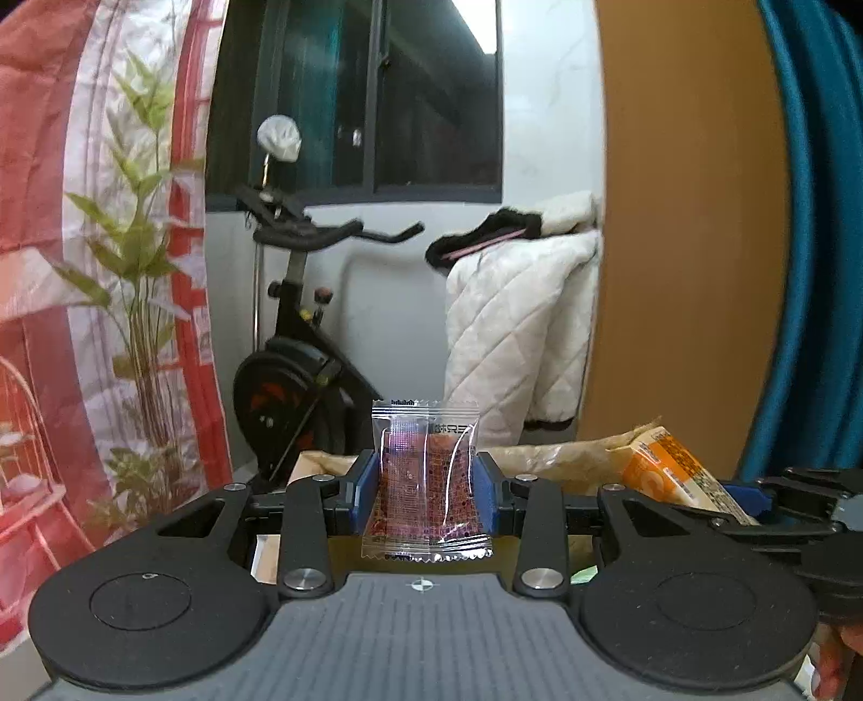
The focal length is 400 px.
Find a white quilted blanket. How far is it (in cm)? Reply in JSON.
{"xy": [519, 300], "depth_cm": 68.2}
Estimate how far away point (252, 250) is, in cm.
125.9
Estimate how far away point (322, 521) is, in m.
0.08
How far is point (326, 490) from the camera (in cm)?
9.6
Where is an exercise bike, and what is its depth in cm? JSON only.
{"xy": [301, 395], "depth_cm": 110.5}
